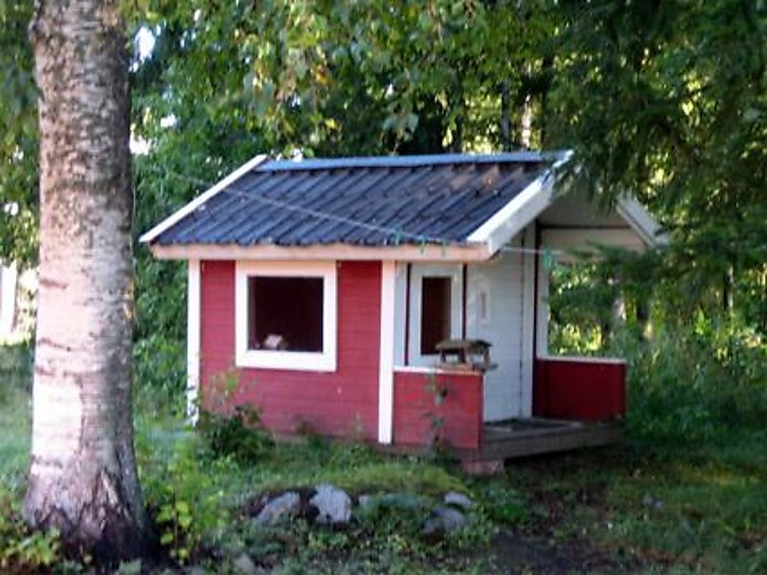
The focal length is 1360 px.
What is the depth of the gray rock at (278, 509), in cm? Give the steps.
Edges: (255, 517), (300, 499)
Physical span ≈ 35.4 cm
Apparent span = √((300 - 255)² + (517 - 499)²) = 48 px
Depth = focal length × physical span / apparent span = 1360 × 35.4 / 48 = 1003.0 cm
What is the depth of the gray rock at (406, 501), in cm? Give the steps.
Edges: (379, 498), (428, 504)
Physical span ≈ 35.9 cm
Apparent span = √((428 - 379)² + (504 - 498)²) = 49 px
Depth = focal length × physical span / apparent span = 1360 × 35.9 / 49 = 996.4 cm
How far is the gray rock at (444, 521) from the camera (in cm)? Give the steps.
Edges: (424, 523), (467, 519)
Physical span ≈ 31.4 cm
Apparent span = √((467 - 424)² + (523 - 519)²) = 43 px
Depth = focal length × physical span / apparent span = 1360 × 31.4 / 43 = 993.1 cm
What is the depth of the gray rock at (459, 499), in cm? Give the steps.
Edges: (444, 496), (472, 503)
Physical span ≈ 22.5 cm
Apparent span = √((472 - 444)² + (503 - 496)²) = 29 px
Depth = focal length × physical span / apparent span = 1360 × 22.5 / 29 = 1055.2 cm
